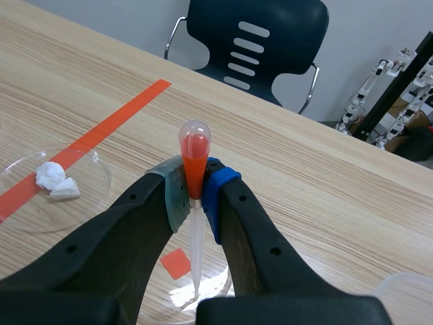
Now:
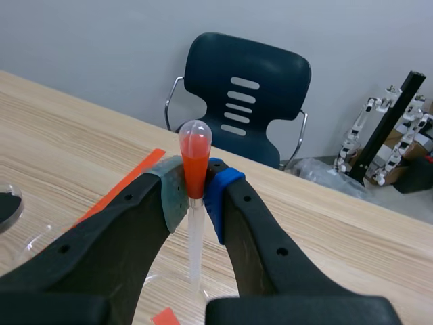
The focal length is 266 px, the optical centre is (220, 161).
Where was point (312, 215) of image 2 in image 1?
[336, 162]
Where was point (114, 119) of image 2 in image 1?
[110, 45]
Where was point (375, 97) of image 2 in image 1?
[387, 59]
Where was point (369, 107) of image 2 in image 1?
[379, 70]
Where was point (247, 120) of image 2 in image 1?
[253, 73]
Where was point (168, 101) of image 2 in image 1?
[168, 45]
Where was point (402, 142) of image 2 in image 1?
[407, 110]
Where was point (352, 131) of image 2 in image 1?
[358, 96]
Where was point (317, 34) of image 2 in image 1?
out of view
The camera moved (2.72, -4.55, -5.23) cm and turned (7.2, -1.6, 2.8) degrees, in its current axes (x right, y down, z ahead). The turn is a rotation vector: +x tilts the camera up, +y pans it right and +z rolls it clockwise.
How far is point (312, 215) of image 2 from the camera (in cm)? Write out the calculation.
Same point in image 1: (336, 162)
Lens distortion: small
Corrected for the turn = (336, 162) rotated by (-7.2, 1.6, -2.8) degrees = (347, 190)
Disparity in x = 347 − 312 = 35 px
Pixels from centre = 347 − 220 = 127 px
Depth = (focal length × move right − pixels from centre × move ahead) / disparity = (266 × 2.72 − 127 × (-5.23)) / 35 = (723.52 − (-664.21)) / 35 = 1387.73 / 35 = 39.6 cm
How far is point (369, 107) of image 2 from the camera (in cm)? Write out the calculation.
Same point in image 1: (379, 70)
Lens distortion: small
Corrected for the turn = (379, 70) rotated by (-7.2, 1.6, -2.8) degrees = (380, 97)
Disparity in x = 380 − 369 = 11 px
Pixels from centre = 380 − 220 = 160 px
Depth = (focal length × move right − pixels from centre × move ahead) / disparity = (266 × 2.72 − 160 × (-5.23)) / 11 = (723.52 − (-836.8)) / 11 = 1560.32 / 11 = 141.8 cm
